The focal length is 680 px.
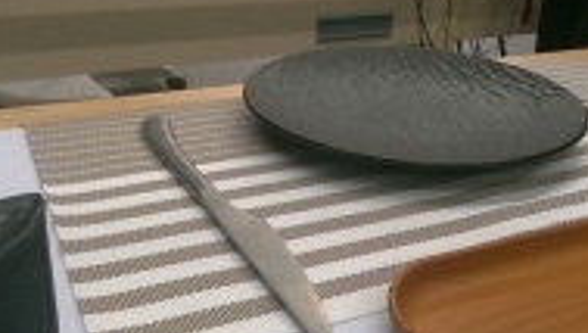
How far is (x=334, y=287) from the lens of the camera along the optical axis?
269 mm

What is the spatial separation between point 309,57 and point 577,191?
8.23 inches

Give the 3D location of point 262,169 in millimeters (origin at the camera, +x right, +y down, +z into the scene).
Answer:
(-17, 2, 366)

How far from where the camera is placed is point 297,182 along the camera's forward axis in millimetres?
354

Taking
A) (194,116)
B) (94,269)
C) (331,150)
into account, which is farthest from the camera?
(194,116)

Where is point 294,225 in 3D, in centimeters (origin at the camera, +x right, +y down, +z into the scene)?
(0.0, 2.7, 31.2)

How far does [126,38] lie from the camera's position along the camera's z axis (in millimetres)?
1465

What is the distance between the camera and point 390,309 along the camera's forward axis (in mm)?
235

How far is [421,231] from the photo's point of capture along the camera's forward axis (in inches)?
12.24

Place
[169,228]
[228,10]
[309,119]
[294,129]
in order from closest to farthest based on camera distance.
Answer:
[169,228]
[294,129]
[309,119]
[228,10]

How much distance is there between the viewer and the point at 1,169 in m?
0.35

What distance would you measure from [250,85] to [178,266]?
0.17m

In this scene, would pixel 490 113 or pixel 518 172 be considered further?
pixel 490 113

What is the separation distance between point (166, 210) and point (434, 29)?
156.3cm

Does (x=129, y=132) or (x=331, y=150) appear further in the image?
(x=129, y=132)

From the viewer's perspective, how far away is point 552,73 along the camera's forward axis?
0.55 m

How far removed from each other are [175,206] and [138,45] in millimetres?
1224

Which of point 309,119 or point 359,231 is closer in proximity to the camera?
point 359,231

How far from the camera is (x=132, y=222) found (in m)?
0.31

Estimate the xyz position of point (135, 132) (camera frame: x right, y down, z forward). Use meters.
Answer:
(-0.095, -0.021, 0.407)

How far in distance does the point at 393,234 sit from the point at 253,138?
0.13 metres

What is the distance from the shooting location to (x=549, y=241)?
289mm

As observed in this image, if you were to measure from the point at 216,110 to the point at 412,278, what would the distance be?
0.23m
